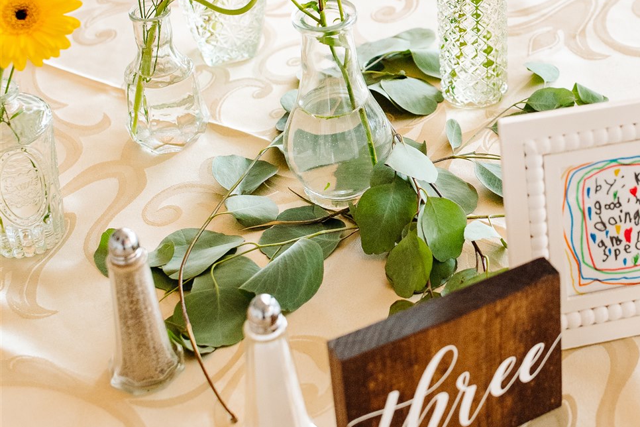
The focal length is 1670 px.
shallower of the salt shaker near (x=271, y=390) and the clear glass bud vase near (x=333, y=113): salt shaker
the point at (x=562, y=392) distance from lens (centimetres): 103.8
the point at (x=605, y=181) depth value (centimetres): 104.1
